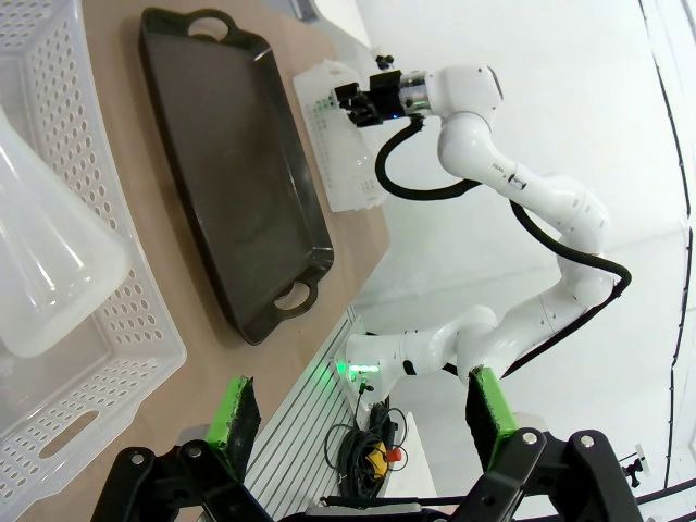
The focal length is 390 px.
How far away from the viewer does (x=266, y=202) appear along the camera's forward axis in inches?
20.97

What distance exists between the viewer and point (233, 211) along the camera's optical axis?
46.0cm

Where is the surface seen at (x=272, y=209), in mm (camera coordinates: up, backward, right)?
(80, -545, -106)

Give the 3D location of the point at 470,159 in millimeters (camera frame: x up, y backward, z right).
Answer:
(174, -603, 199)

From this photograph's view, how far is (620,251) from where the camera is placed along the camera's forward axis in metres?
1.460

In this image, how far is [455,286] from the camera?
5.877ft

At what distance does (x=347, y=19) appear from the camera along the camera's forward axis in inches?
46.07

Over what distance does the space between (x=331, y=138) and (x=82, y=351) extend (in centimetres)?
56.0

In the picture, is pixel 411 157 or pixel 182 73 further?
pixel 411 157

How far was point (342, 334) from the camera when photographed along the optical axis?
1036 mm

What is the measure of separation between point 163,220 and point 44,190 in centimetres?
18.6

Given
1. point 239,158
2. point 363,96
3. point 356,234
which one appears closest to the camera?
point 239,158

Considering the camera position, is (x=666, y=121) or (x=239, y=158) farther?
(x=666, y=121)

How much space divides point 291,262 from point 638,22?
1.712 metres

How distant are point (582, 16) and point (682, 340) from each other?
5.122ft

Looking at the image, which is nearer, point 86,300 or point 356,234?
point 86,300

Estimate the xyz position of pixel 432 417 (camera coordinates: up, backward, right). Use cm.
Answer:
(-76.1, -186.2, 42.8)

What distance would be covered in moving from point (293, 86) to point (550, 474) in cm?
72.6

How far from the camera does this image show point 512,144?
1.492 m

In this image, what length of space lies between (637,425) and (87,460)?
2.368 meters

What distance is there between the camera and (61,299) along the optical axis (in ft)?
0.533

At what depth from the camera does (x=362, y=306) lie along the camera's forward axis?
75.55 inches

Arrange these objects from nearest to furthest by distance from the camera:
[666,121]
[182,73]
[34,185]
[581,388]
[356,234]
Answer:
[34,185] < [182,73] < [356,234] < [666,121] < [581,388]
